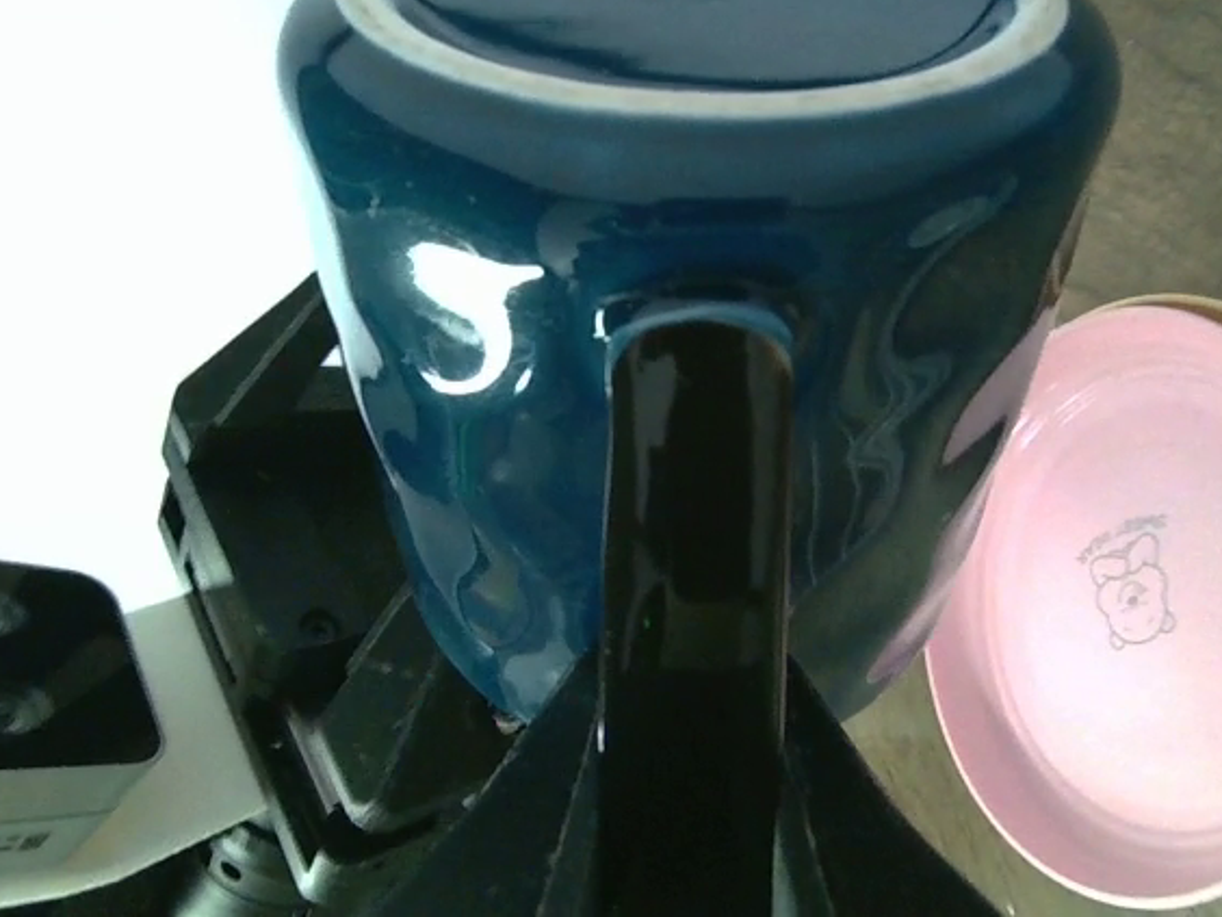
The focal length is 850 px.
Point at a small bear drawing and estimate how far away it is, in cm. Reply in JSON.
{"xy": [1134, 590], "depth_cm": 31.7}
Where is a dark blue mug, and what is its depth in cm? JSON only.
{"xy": [531, 115], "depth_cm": 8.1}
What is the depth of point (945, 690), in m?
0.367
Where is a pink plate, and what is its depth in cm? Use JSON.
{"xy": [1147, 651], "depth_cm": 30.7}
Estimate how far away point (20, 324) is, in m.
0.634
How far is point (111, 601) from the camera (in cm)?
15.4
